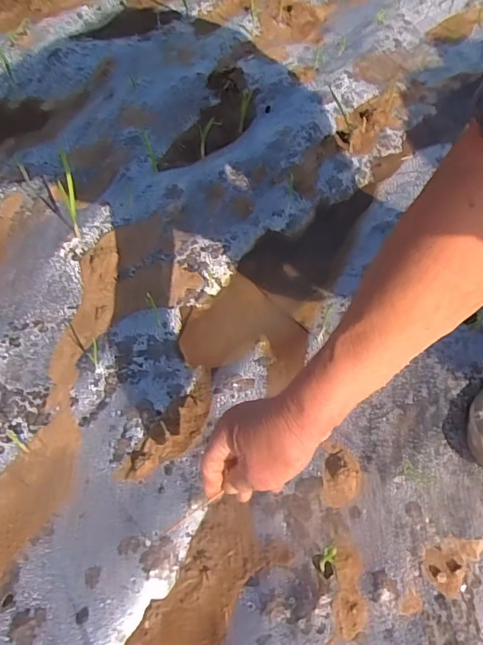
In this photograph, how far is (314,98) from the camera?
104.2cm

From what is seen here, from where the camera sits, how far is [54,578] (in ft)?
1.604

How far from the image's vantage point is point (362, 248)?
2.623 feet

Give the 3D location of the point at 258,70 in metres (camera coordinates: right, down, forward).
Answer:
(0.039, -0.588, 1.131)

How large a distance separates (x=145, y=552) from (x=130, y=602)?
0.046 meters

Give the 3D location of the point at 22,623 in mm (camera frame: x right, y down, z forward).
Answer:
(-211, 290, 466)

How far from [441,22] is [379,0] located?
7.38 inches

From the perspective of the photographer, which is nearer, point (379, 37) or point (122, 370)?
point (122, 370)

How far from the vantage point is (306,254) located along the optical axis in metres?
0.799

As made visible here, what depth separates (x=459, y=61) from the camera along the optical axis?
1.212 m

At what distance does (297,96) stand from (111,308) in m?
0.668

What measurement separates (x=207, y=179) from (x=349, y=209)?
261 mm

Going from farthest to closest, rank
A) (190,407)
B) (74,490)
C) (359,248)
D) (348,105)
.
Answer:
(348,105) > (359,248) > (190,407) > (74,490)

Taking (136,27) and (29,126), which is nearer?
(29,126)

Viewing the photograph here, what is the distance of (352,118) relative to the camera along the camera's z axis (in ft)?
3.364

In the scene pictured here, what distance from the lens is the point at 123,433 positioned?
57.9 cm

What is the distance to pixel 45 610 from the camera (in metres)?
0.470

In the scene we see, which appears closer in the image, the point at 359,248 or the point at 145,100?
the point at 359,248

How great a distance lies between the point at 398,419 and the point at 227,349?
9.63 inches

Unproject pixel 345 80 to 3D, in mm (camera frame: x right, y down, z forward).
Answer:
(236, -551, 1100)

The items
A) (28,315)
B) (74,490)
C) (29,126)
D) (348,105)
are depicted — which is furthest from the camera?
(348,105)

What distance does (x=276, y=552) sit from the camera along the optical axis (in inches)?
19.82

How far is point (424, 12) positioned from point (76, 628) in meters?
1.627
